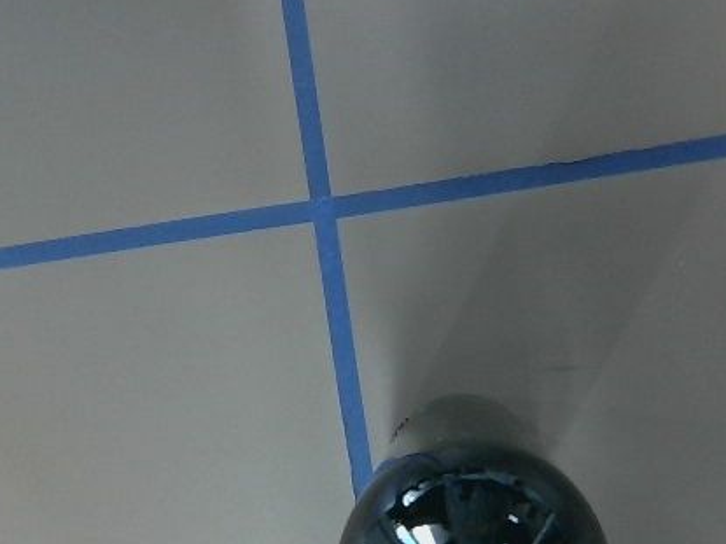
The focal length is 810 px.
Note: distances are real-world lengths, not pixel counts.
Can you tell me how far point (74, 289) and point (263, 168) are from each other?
4.09 inches

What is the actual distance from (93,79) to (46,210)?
6.4 cm

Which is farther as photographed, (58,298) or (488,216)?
(58,298)

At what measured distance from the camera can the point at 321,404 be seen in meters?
0.366

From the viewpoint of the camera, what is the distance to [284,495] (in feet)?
1.203

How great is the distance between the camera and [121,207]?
0.379 m

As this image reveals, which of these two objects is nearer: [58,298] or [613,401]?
[613,401]

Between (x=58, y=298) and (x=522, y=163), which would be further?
(x=58, y=298)

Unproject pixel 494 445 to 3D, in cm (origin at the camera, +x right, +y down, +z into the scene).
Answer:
(3.7, 4.8, 22.2)

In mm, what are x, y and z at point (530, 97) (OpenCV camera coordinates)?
(74, -77, 357)

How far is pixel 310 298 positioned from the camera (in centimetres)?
36.7

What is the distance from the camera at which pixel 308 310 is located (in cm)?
36.7

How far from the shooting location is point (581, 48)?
35.4cm

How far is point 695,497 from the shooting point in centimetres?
34.3

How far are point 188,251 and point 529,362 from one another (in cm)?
16.2

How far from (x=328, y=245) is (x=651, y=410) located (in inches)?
6.34

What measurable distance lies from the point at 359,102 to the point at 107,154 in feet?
0.386

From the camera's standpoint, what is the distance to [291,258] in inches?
14.53

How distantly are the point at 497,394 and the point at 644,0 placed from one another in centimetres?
18.3

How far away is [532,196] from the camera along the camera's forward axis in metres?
0.356

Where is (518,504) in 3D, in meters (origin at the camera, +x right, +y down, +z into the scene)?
(0.040, 0.060, 0.203)
